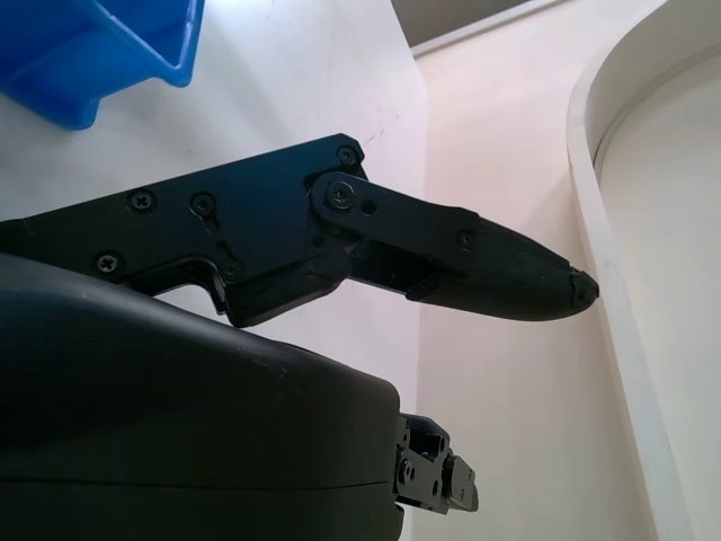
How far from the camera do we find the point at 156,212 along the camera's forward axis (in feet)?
0.257

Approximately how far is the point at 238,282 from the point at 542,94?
0.857 metres

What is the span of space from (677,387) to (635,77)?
1.562 feet

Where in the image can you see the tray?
(103, 46)

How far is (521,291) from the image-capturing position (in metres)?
0.098

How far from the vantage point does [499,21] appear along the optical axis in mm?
952

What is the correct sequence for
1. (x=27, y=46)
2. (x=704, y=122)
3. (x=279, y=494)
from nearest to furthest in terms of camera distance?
(x=279, y=494) < (x=27, y=46) < (x=704, y=122)

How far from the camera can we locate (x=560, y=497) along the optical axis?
1.642 ft

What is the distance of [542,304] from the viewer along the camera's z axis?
10.1cm

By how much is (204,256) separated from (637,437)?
0.457 m

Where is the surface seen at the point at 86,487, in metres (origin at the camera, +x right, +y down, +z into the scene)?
(-0.033, 0.025, 0.051)

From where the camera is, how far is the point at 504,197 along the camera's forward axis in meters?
0.730

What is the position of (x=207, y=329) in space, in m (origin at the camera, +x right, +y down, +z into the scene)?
(-0.023, 0.008, 0.064)

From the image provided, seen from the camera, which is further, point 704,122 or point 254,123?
point 704,122

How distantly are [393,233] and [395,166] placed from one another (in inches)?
20.40

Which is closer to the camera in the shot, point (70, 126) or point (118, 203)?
point (118, 203)

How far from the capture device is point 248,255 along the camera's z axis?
0.083m

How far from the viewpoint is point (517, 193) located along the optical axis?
0.722 metres
